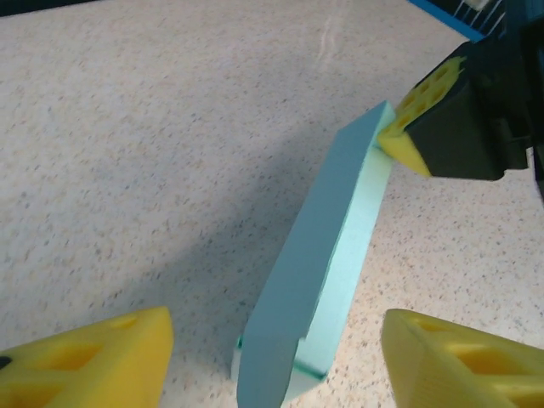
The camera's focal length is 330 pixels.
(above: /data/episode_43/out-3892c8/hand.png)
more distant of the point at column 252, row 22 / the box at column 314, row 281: the point at column 252, row 22
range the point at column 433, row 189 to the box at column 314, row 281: 256 mm
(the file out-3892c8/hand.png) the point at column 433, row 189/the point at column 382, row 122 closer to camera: the point at column 382, row 122
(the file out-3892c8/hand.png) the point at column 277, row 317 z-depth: 145 mm
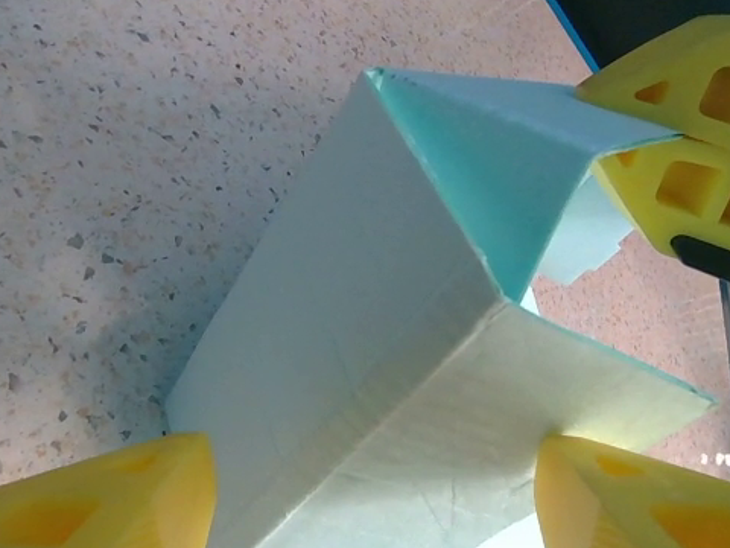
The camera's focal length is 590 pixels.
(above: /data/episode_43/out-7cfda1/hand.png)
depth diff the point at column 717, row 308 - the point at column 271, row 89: 359 mm
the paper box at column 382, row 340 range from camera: 85 mm
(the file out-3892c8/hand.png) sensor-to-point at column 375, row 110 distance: 208 mm
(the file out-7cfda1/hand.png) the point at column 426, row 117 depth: 90 mm
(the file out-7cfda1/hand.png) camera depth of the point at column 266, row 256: 118 mm
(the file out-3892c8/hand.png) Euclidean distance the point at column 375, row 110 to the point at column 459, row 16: 572 mm
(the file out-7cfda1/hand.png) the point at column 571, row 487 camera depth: 80 mm
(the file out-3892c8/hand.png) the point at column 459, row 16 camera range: 611 mm
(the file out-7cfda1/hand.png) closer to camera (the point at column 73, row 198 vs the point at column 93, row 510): the point at column 93, row 510
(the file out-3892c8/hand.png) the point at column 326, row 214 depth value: 176 mm
